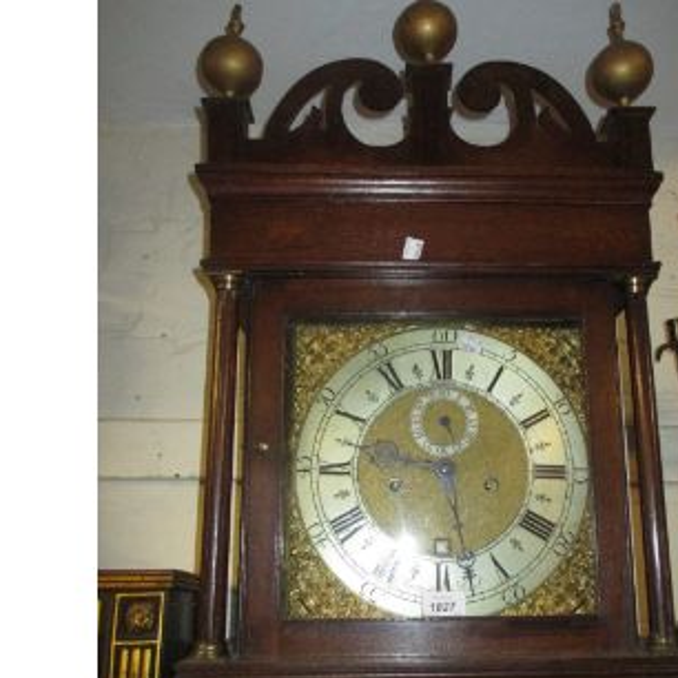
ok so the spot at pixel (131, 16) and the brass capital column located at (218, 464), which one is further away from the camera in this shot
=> The spot at pixel (131, 16)
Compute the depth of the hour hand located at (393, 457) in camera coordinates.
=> Approximately 1.23 m
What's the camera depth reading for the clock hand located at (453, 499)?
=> Approximately 1.23 m
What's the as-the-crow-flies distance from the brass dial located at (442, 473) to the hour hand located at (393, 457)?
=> Approximately 0.05 m
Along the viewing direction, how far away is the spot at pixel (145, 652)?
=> Approximately 1.16 m
